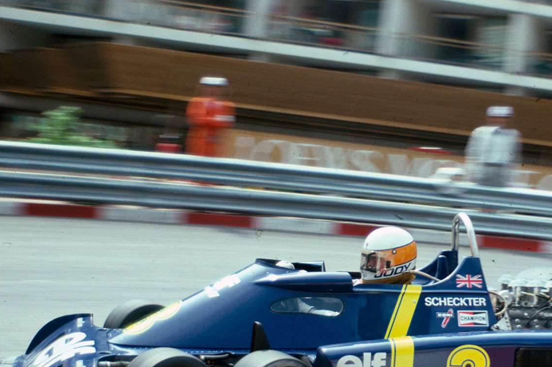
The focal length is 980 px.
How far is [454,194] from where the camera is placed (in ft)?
35.7

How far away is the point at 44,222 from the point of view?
33.0 ft

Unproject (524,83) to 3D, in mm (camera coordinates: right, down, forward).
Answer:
(6344, -2588, 24481)

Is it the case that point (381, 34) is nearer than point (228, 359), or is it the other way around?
point (228, 359)

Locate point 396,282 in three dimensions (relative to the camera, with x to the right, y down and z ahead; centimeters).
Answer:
(65, 54, 524)

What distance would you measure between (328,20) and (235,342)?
2192 centimetres

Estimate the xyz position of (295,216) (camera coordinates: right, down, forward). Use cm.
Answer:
(22, 36, 1074)

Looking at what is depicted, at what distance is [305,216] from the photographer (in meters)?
10.7

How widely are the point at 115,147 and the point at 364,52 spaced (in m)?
10.9

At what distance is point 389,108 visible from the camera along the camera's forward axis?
22.3 metres

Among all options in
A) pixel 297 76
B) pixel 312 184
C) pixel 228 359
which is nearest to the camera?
pixel 228 359

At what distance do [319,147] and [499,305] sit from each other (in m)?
14.7

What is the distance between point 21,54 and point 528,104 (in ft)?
38.2

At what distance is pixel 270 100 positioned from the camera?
22084mm

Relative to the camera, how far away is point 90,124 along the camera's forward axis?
861 inches

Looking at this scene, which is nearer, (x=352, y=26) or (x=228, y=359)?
(x=228, y=359)

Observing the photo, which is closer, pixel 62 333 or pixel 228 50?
pixel 62 333

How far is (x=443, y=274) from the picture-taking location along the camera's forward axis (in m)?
5.72

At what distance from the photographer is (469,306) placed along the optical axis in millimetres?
5152

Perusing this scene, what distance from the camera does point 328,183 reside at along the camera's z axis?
1087cm

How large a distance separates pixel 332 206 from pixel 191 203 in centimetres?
151

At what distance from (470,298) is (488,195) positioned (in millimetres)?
5843

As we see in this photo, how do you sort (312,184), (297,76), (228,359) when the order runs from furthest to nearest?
(297,76) → (312,184) → (228,359)
